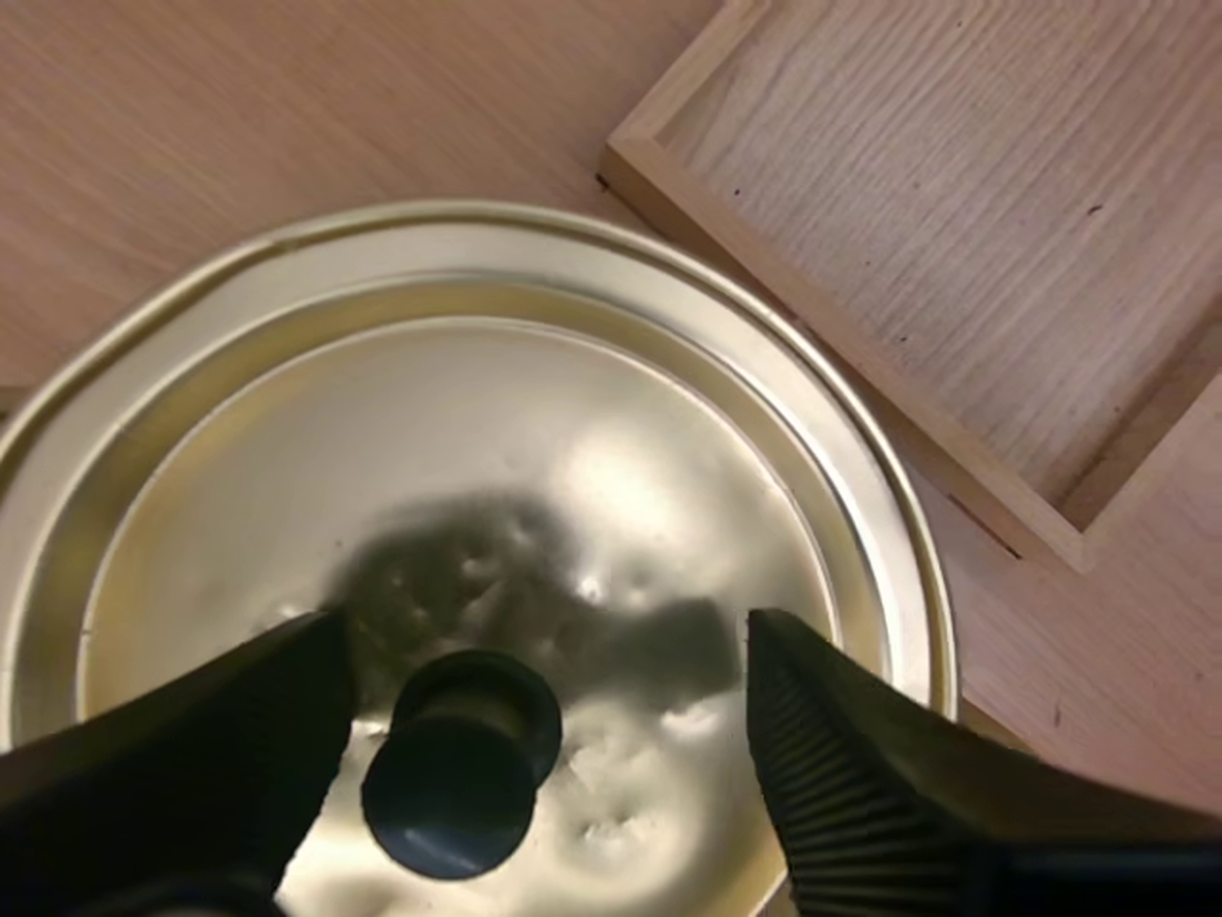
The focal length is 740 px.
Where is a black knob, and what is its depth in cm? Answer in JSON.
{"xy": [463, 763], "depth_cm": 9.8}
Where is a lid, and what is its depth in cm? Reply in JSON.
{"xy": [575, 440], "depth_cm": 12.7}
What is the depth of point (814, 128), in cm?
18.9
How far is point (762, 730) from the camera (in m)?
0.11
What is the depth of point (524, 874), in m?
0.13
